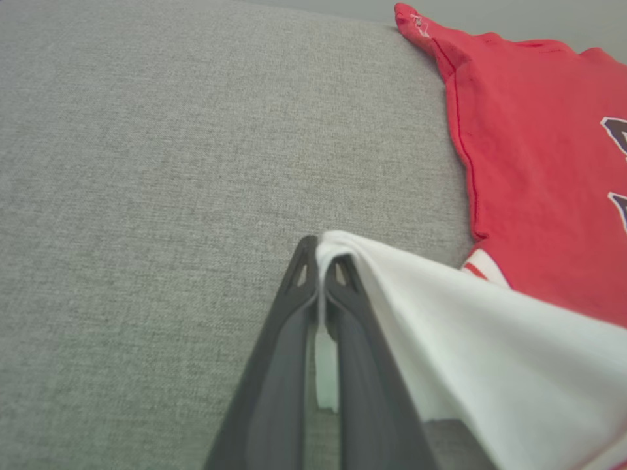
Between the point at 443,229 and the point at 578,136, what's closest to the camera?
The point at 443,229

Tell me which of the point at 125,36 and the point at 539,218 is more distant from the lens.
The point at 125,36

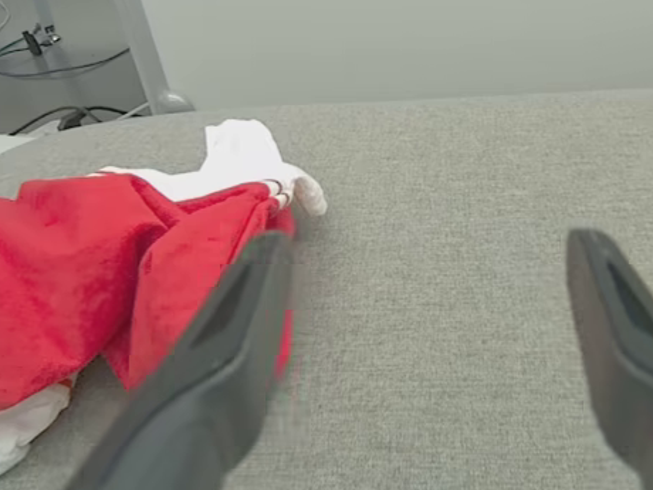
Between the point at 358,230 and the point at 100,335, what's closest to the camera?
The point at 100,335

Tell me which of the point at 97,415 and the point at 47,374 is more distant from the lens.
The point at 97,415

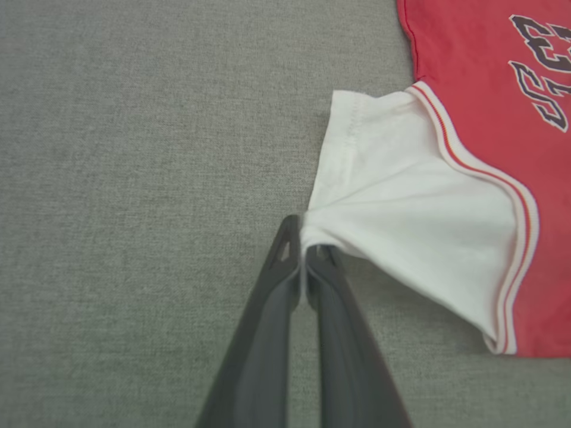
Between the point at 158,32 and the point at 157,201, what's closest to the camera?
The point at 157,201

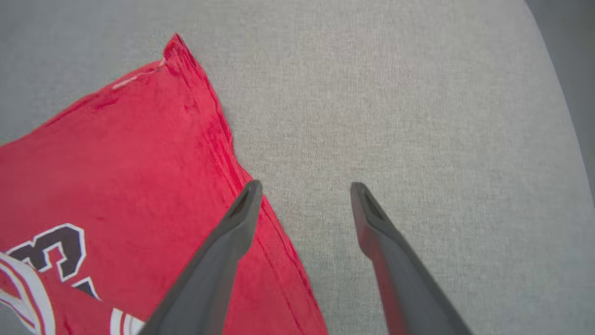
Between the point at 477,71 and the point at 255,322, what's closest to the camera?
The point at 255,322

